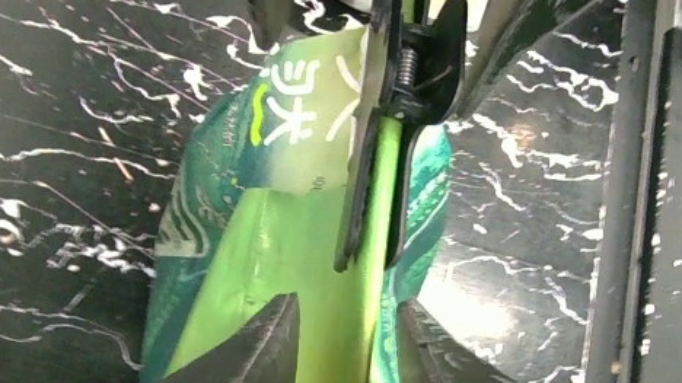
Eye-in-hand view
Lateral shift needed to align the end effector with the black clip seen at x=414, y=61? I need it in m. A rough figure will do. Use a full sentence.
With respect to the gripper tips, the lateral displacement of the black clip seen at x=414, y=61 is 0.02 m right.
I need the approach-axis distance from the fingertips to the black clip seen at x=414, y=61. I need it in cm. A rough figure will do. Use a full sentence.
The gripper's remaining advance to be level with the black clip seen at x=414, y=61 is 5 cm.
